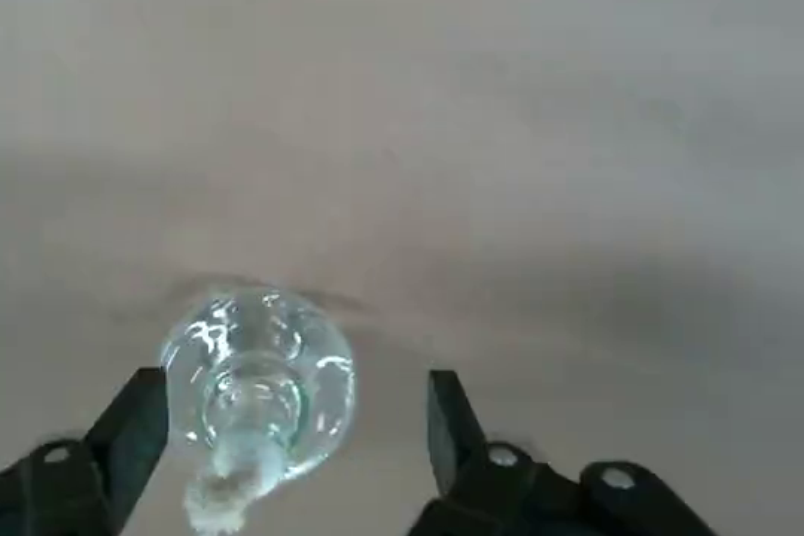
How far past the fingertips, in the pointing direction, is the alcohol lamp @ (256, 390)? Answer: 4.7 centimetres
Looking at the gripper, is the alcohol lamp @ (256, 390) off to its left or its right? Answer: left
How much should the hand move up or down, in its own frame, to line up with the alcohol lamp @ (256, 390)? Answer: down 2.3 centimetres
